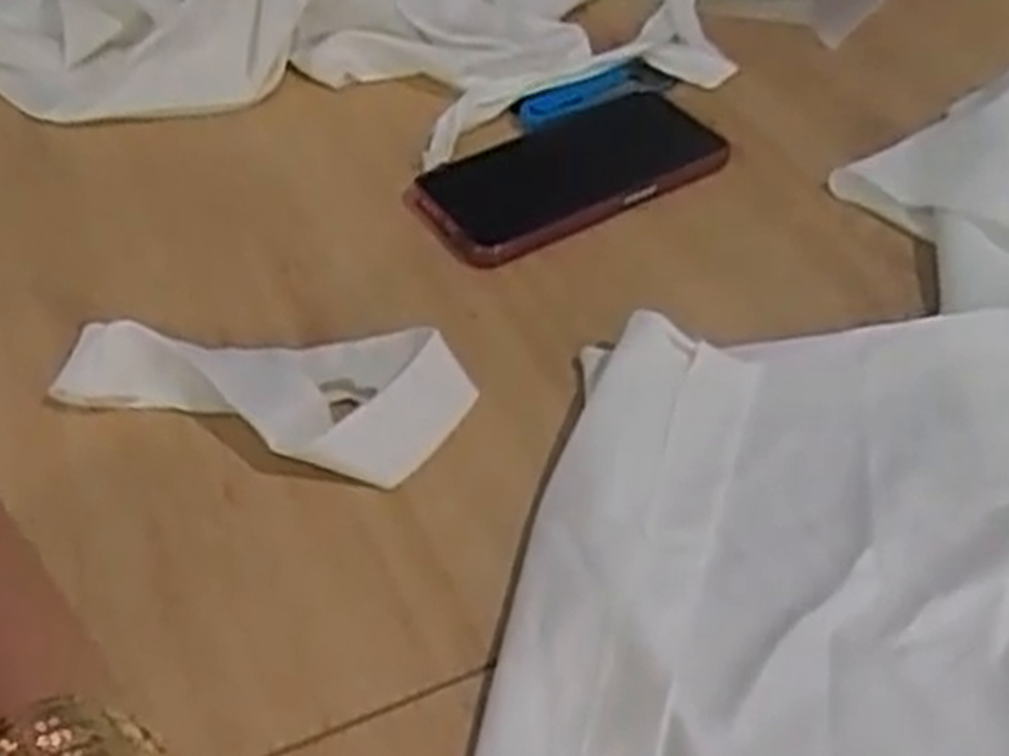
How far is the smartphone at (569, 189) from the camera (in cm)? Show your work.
Edge pixels: (435, 232), (705, 124)
Physical size across the line of sight ≈ 15.9 cm
Apparent size = √((705 − 435)² + (232 − 124)²) = 291 px
Focal length ≈ 1290 px
Depth = focal length × physical size ÷ apparent size = 1290 × 15.9 ÷ 291 = 70.5 cm
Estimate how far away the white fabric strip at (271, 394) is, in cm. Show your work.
Edge pixels: (48, 394), (478, 399)
Physical size across the line of sight ≈ 19.5 cm
Apparent size = √((478 − 48)² + (399 − 394)²) = 430 px
Depth = focal length × physical size ÷ apparent size = 1290 × 19.5 ÷ 430 = 58.5 cm
